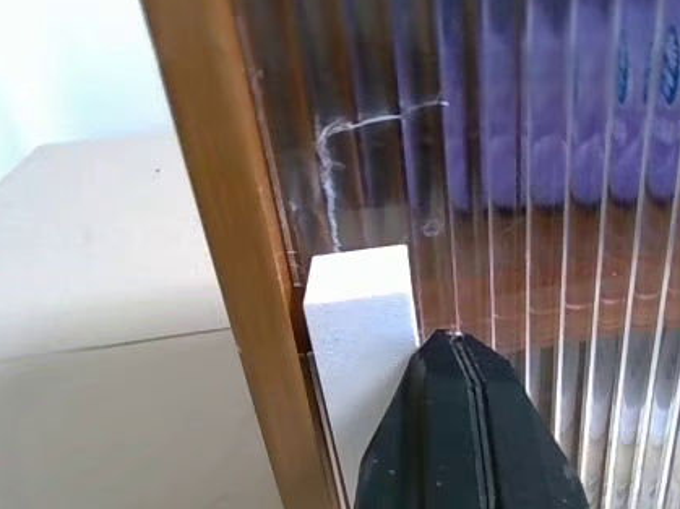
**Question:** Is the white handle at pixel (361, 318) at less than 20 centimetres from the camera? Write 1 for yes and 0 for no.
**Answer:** 1

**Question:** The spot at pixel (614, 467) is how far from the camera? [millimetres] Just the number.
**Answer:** 131

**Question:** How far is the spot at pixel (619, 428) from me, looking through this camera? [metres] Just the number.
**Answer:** 0.126

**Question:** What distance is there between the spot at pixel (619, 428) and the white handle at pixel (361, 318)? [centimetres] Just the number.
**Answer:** 6.9

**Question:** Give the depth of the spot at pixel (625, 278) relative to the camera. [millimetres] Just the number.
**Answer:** 111

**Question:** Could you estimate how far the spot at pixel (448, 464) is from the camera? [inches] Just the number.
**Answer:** 2.7

